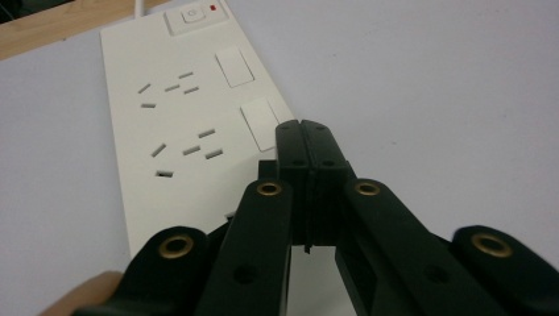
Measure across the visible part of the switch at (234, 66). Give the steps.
True size ≈ 1.4 cm
Opposite edges: (223, 72), (244, 62)
Size in pixels = sqrt((244 - 223)^2 + (72 - 62)^2) = 23 px
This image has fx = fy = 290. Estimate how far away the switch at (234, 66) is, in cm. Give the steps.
Depth = focal length * true size / size in pixels = 290 * 1.4 / 23 = 17.7 cm
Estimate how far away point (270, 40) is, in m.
0.212
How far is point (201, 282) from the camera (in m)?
0.058
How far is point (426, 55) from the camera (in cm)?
19.2
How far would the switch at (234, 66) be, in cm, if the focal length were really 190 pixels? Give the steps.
Depth = focal length * true size / size in pixels = 190 * 1.4 / 23 = 11.6 cm
